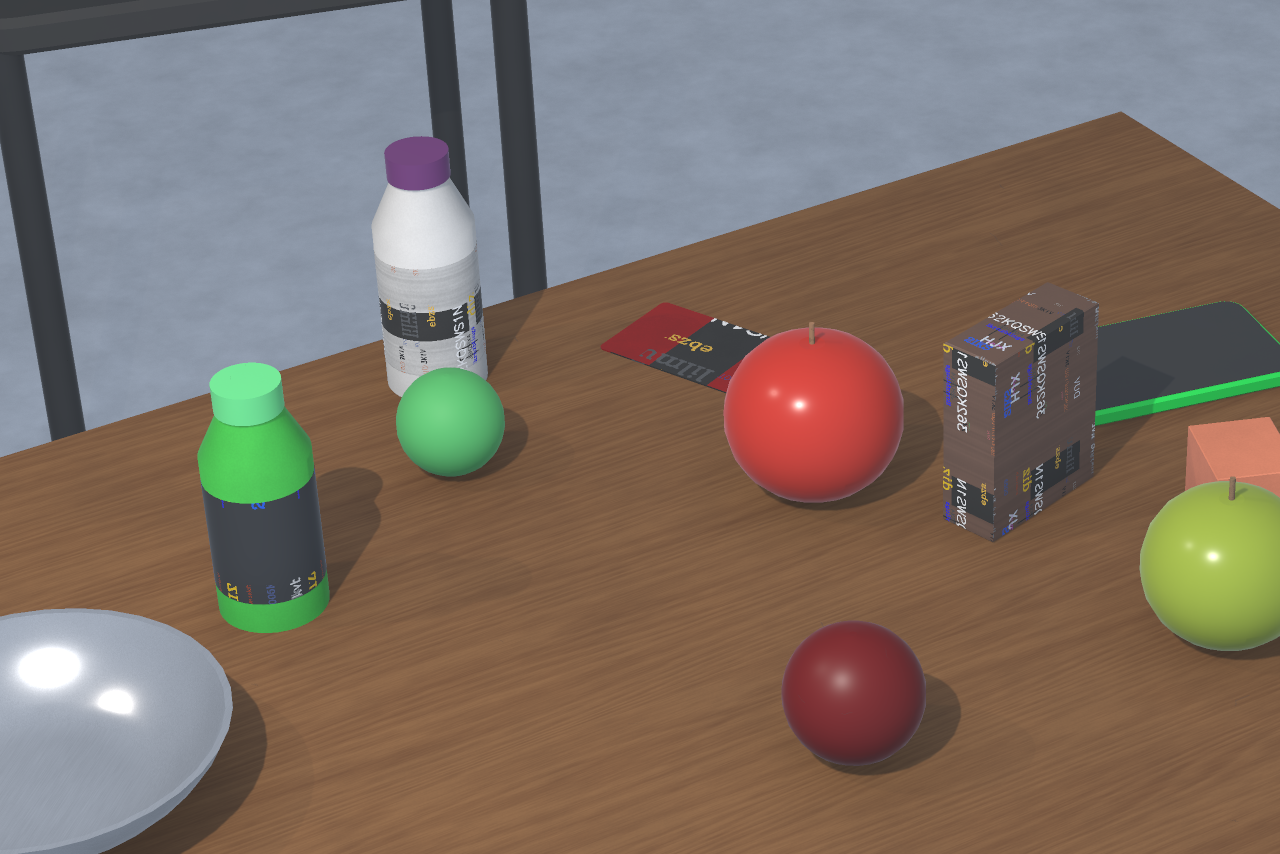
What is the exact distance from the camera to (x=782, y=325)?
157.3 centimetres

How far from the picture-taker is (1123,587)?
1368mm

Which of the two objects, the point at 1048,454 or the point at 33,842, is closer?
the point at 33,842

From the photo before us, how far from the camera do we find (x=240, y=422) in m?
1.325

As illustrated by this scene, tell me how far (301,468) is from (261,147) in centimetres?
185.2

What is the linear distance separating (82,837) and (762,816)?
0.863ft

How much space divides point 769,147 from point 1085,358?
1.717 meters

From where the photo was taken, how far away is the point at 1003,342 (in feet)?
4.488

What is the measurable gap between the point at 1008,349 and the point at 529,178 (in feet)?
3.828

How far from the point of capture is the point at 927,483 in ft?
4.742

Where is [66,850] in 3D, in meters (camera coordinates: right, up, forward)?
(-0.216, -0.160, 1.200)

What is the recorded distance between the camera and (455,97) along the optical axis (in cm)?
286.7

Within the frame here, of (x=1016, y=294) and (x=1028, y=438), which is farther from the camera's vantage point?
(x=1016, y=294)

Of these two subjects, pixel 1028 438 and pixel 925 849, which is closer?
pixel 925 849

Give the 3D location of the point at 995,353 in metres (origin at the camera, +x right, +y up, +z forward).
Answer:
(0.152, 0.031, 1.360)

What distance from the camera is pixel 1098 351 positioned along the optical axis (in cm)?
152.1

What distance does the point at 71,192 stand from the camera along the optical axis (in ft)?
10.138
